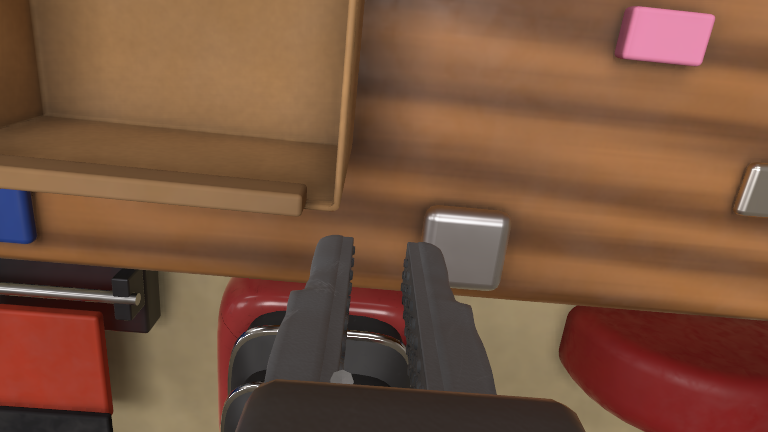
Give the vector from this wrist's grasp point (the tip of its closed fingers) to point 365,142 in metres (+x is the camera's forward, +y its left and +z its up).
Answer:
(0.176, 0.010, 0.064)

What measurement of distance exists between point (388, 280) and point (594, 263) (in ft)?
0.492

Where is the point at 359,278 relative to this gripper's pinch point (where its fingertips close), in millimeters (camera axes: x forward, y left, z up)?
(213, 16, -31)

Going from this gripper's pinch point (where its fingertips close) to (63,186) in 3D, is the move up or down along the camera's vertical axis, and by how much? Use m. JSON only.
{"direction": "up", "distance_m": 0.027}

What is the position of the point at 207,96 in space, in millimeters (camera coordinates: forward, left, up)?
(330, 112, 76)

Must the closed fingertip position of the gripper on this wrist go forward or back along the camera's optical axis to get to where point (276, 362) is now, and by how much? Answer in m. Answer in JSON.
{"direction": "back", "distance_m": 0.067}

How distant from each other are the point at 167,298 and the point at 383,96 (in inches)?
42.62

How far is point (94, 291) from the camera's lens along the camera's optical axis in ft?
3.526

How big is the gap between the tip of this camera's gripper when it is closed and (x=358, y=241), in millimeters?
202

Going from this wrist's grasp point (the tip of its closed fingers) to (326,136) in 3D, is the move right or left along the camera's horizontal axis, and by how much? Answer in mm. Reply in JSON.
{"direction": "left", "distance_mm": 36}

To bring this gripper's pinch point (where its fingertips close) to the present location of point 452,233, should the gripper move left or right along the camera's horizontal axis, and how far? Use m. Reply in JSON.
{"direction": "right", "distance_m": 0.048}

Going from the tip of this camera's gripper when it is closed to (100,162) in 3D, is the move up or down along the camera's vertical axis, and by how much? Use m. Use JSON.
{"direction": "up", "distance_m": 0.041}

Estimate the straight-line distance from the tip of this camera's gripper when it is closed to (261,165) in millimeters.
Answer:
136

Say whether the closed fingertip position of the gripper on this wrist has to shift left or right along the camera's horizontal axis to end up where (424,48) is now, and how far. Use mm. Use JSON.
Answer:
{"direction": "right", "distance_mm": 27}

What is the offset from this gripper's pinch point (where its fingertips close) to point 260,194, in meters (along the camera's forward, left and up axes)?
(0.046, 0.049, 0.024)

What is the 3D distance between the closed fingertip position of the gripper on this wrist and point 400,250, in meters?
0.205

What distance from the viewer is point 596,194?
35.9 cm

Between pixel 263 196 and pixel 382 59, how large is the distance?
0.496ft

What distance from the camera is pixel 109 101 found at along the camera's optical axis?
1.083 ft

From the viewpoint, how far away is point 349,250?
15.4 centimetres
